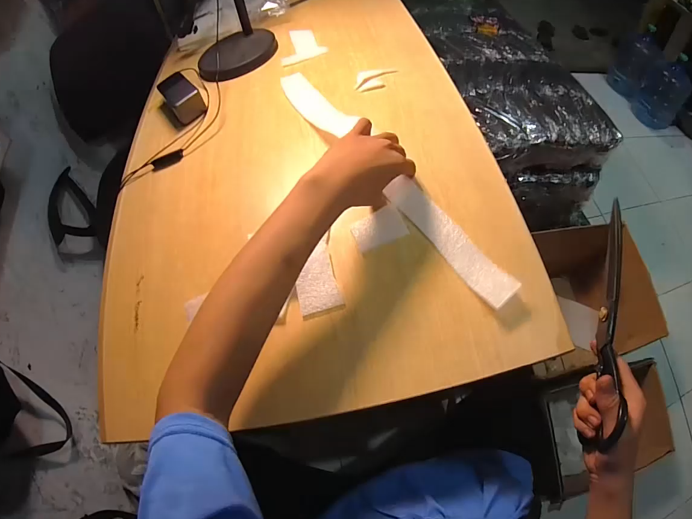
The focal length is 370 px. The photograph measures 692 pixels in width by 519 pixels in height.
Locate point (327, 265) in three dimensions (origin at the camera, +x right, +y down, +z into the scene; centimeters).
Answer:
(-2.1, 0.7, 41.4)

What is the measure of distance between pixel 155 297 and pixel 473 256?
0.396 metres

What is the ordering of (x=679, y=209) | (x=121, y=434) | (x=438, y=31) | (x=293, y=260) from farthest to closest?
(x=679, y=209)
(x=438, y=31)
(x=121, y=434)
(x=293, y=260)

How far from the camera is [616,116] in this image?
1.570 meters

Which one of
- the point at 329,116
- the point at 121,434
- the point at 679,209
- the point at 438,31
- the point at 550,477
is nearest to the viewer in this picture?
the point at 121,434

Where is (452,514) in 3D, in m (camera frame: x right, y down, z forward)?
(0.114, 0.298, 0.344)

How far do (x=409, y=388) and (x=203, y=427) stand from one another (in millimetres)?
200

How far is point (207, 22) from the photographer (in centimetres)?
75.3

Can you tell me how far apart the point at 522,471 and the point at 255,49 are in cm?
86.5

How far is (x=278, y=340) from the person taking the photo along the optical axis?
0.387 meters

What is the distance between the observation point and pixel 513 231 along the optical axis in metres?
0.402

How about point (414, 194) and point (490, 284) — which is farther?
point (414, 194)

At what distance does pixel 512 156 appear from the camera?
700mm

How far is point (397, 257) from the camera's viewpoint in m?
0.409

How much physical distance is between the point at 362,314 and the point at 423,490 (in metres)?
0.236

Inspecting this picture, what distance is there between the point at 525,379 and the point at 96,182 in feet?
4.557

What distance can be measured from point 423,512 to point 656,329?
79.4 cm

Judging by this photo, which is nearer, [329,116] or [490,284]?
[490,284]

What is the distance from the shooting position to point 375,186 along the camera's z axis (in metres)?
0.368

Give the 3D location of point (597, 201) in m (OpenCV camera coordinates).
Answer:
(1.070, -0.275, 1.321)

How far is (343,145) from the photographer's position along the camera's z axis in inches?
14.51

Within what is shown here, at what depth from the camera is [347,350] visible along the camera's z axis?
0.370 metres

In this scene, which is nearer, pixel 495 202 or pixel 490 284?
pixel 490 284
